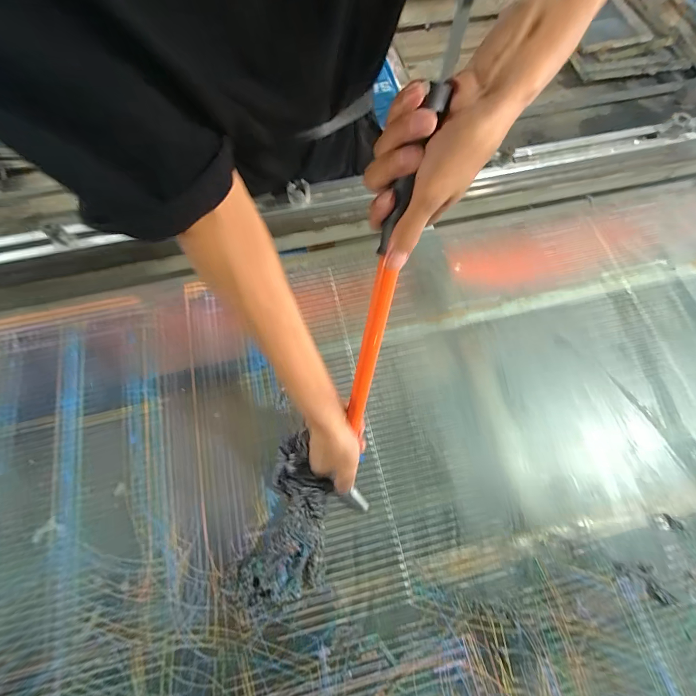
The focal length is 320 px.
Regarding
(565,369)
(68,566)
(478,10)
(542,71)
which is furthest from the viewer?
(478,10)

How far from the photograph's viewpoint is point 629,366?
0.510 meters

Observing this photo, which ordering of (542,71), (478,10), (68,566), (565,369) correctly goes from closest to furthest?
(542,71) → (68,566) → (565,369) → (478,10)

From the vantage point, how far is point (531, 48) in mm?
200

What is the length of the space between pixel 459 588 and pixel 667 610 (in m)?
0.270

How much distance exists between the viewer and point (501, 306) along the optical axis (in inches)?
21.16

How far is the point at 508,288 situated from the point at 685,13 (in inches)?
87.68

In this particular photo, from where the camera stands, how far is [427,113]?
0.690 ft

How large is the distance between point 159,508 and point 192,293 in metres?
0.326

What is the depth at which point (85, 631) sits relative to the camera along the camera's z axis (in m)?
0.388

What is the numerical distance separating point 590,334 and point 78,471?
2.620ft

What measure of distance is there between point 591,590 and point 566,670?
0.315ft

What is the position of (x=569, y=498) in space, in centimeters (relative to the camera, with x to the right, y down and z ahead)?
(31.0, 21.0, 44.8)

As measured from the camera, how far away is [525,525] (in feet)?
1.434

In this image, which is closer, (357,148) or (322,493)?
(322,493)

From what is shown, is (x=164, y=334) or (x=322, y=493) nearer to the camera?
(x=322, y=493)

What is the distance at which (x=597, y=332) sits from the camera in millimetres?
525

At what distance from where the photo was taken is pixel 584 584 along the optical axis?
1.380 feet

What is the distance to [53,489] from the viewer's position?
0.434 meters

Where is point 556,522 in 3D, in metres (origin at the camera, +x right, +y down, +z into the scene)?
(0.285, 0.238, 0.439)

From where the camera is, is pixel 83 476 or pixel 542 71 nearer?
pixel 542 71

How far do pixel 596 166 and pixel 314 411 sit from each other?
735mm

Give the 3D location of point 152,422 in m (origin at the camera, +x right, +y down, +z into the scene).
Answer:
(-0.286, 0.109, 0.469)
